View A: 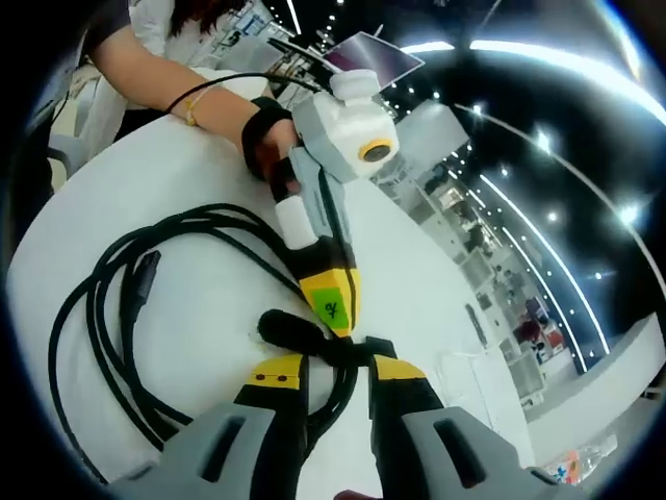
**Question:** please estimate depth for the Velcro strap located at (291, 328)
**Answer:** 123 mm

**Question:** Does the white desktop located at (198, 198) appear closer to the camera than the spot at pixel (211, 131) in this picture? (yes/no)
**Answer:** yes

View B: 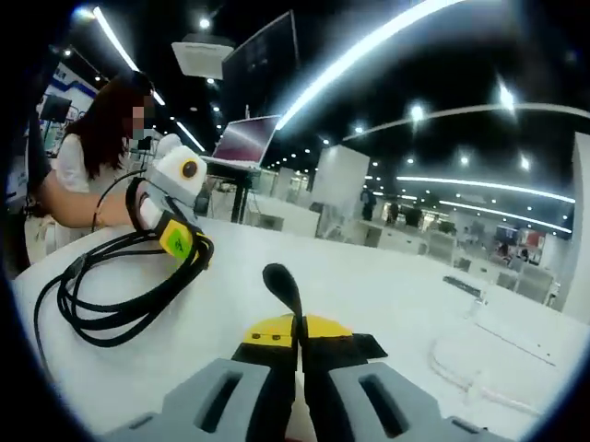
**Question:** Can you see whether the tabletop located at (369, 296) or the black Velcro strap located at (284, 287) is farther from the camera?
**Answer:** the tabletop

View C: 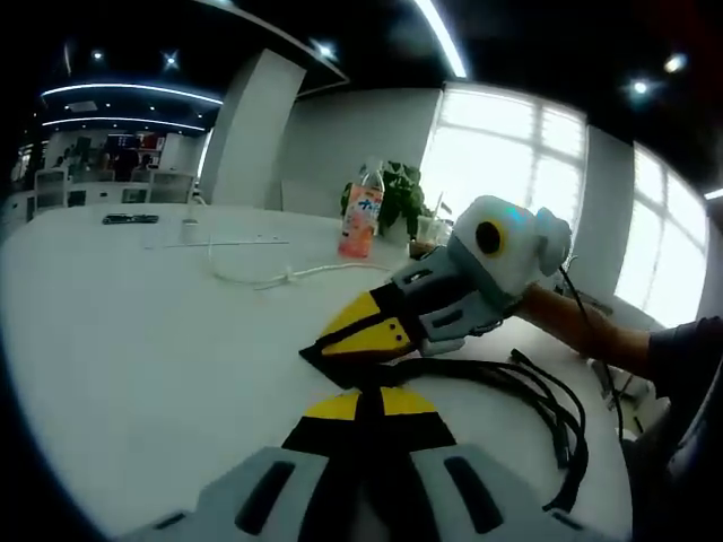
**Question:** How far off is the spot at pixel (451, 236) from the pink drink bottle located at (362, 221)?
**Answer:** 269 mm

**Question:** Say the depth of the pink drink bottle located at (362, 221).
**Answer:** 436 mm

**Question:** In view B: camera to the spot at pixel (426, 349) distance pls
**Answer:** 134 mm

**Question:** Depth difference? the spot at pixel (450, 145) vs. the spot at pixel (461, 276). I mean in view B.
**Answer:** 2429 mm

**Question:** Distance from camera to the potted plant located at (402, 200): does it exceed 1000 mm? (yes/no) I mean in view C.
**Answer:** no

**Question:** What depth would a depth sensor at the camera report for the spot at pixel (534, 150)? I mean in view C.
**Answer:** 1698 mm

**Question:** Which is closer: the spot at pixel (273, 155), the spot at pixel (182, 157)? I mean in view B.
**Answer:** the spot at pixel (182, 157)

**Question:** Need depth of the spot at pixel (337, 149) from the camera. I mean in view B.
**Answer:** 4438 mm

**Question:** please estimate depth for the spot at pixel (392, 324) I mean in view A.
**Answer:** 228 mm

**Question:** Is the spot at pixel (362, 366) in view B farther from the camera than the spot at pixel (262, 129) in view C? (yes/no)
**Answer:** no

